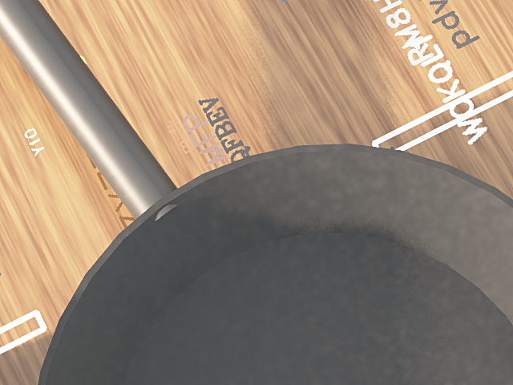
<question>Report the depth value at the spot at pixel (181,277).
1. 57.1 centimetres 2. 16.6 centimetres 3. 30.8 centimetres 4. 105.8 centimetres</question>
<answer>1</answer>
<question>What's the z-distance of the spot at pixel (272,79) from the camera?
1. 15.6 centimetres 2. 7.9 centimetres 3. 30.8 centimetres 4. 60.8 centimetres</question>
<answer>4</answer>
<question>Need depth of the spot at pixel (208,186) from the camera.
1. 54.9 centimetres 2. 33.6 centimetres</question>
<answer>1</answer>
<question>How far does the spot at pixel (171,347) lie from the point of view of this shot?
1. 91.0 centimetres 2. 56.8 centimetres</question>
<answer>2</answer>
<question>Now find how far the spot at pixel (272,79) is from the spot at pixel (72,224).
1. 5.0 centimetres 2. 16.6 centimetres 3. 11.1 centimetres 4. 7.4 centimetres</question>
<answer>3</answer>
